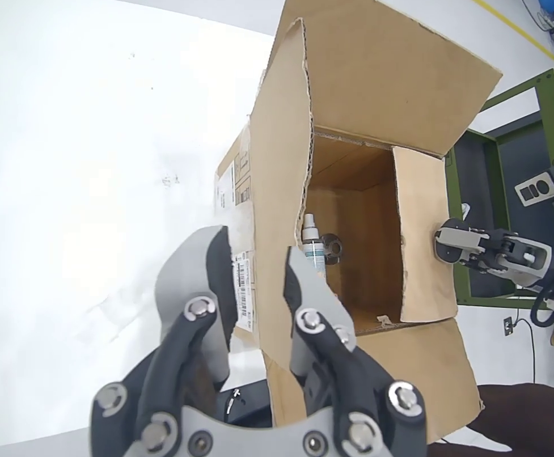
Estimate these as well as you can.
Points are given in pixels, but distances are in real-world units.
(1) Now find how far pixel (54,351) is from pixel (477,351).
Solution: About 219.6 cm.
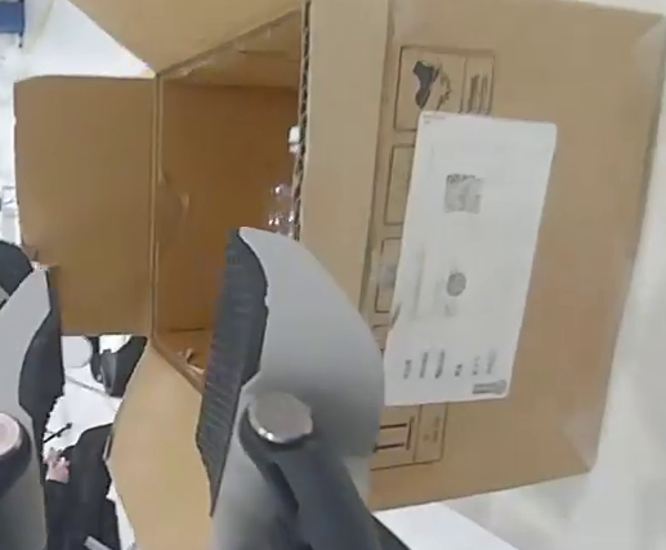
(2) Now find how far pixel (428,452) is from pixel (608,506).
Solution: About 12.3 cm.
